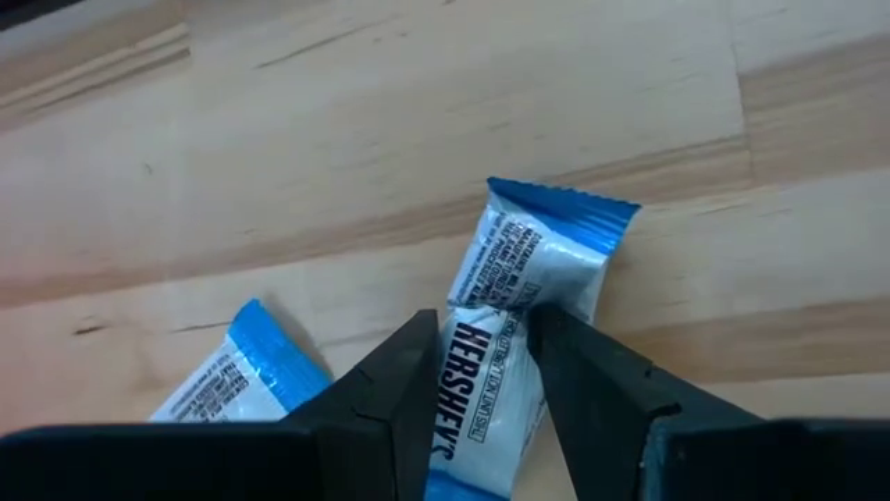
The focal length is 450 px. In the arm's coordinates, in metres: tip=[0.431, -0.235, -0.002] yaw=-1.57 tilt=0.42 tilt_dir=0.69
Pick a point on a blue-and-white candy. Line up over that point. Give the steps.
Blue-and-white candy: at (518, 313)
Where the gripper would land: (497, 328)
Gap right in the image ≈ 0.006 m
Gap up in the image ≈ 0.005 m
Image right, in the arm's axes = (cos(yaw), sin(yaw)) = (cos(-1.57), sin(-1.57)) = (0.001, -1.000)
Image up, in the arm's axes = (-sin(yaw), cos(yaw)) = (1.000, 0.001)
Move = gap right × image right + gap up × image up = 0.006 × (0.001, -1.000) + 0.005 × (1.000, 0.001) = (0.005, -0.006) m
New position = tip + move = (0.431, -0.235) + (0.005, -0.006) = (0.436, -0.241) m
Length of the move = √(0.005² + (-0.006)²) = 0.008 m
Already lined up (within 0.02 m)? 0.008 < 0.02, so yes
